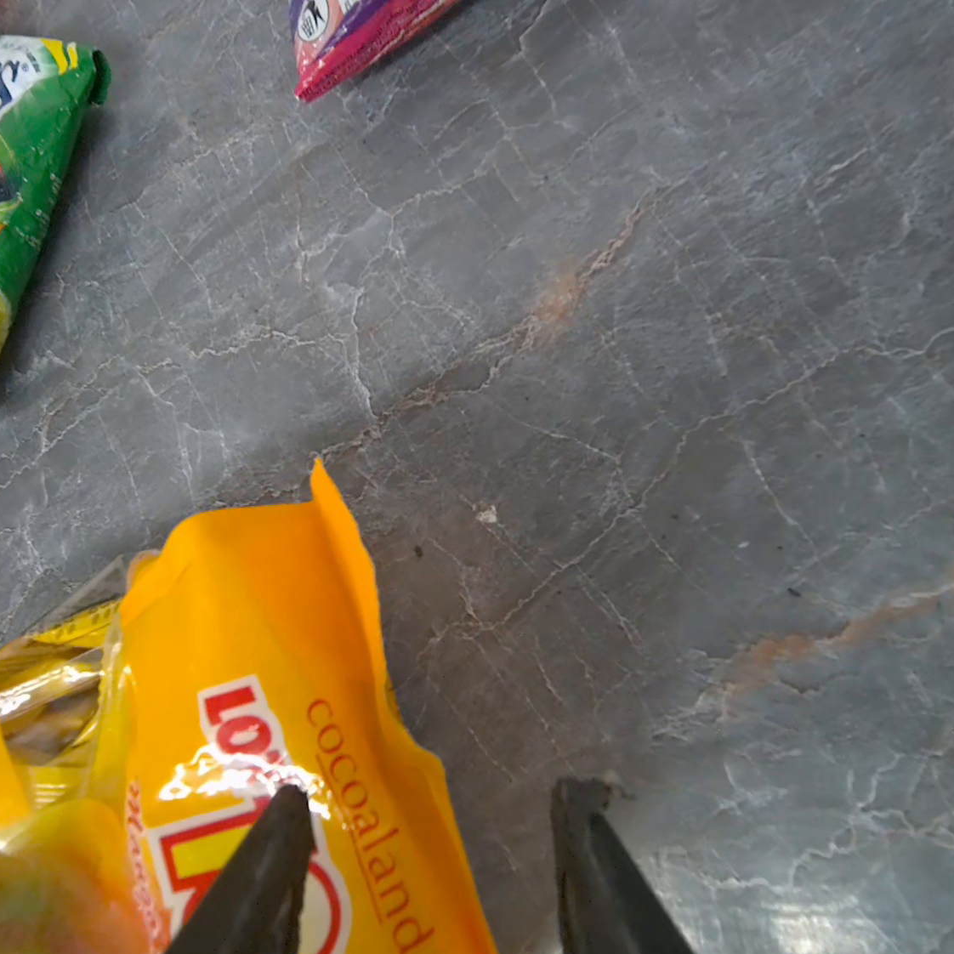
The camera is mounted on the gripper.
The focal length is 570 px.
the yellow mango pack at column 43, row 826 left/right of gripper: left
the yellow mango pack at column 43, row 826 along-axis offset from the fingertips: 27 mm
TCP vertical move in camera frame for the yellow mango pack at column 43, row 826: down
